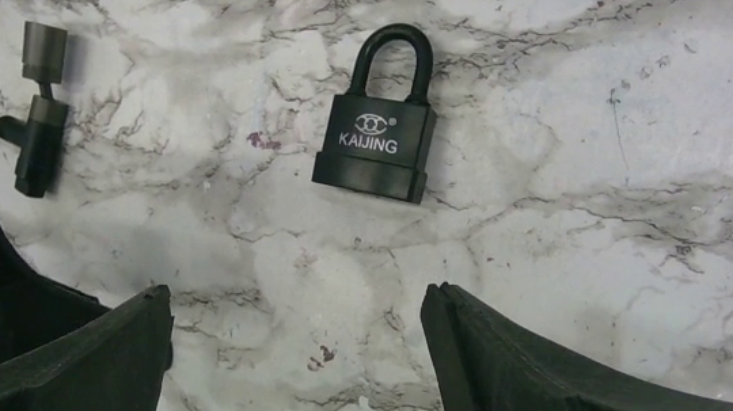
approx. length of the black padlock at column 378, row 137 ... 88 mm
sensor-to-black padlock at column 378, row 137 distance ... 261 mm
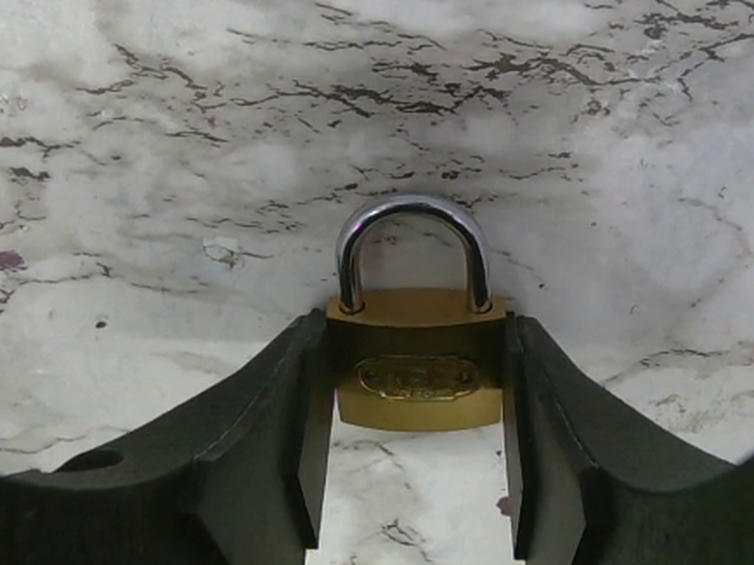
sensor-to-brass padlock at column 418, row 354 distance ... 142 mm
